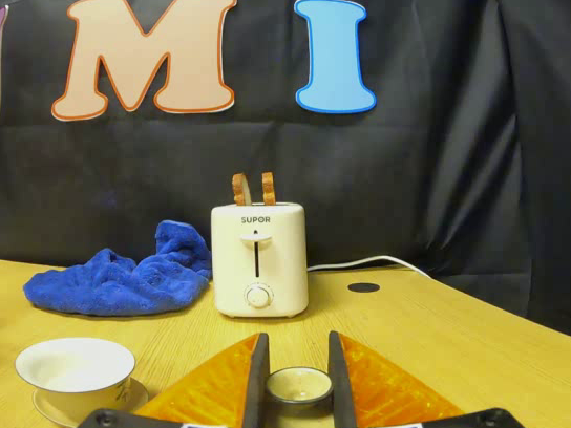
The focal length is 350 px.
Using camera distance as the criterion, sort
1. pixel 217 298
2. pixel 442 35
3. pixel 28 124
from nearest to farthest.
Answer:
pixel 217 298 → pixel 28 124 → pixel 442 35

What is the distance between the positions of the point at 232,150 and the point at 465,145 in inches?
19.37

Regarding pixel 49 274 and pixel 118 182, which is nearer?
pixel 49 274

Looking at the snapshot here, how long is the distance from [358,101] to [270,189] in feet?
0.99

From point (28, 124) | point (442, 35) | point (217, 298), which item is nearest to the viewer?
point (217, 298)

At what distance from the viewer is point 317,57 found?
0.63 m

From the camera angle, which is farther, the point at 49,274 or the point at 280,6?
the point at 280,6

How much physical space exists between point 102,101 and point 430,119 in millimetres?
690

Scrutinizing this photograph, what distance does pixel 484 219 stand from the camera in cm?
66.2

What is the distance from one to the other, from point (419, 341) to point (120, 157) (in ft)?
2.06

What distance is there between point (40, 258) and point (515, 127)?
3.798ft

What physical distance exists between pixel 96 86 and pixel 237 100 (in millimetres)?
305

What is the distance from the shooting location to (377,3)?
2.062ft

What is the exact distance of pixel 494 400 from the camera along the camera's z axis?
0.642 ft

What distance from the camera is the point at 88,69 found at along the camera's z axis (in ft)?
1.82

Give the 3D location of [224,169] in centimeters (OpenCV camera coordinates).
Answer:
(-12.2, -9.8, 64.8)

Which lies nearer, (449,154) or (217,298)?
(217,298)

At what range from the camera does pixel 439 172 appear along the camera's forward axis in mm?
665

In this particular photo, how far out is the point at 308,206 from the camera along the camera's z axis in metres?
0.67

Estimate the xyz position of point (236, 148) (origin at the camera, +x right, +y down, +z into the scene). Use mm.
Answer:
(-97, -145, 641)

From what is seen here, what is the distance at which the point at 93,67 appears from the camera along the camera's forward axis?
1.827ft

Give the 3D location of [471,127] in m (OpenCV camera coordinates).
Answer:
(0.405, -0.209, 0.630)

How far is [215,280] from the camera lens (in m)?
0.47
